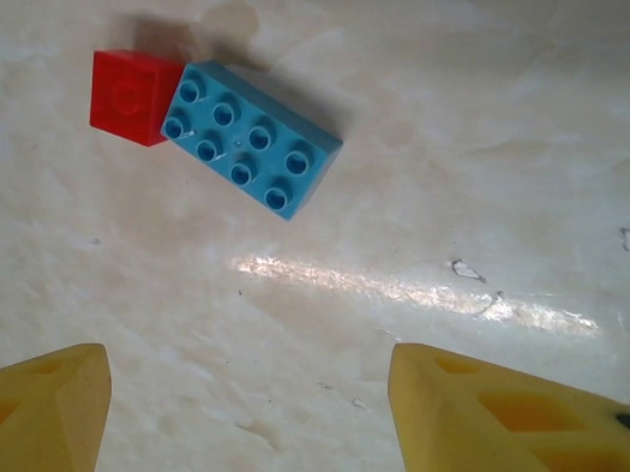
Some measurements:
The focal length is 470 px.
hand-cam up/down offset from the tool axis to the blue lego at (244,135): up by 0.014 meters
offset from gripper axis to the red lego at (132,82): left by 0.045 meters, up by 0.030 meters
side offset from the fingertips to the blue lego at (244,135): left by 0.001 meters
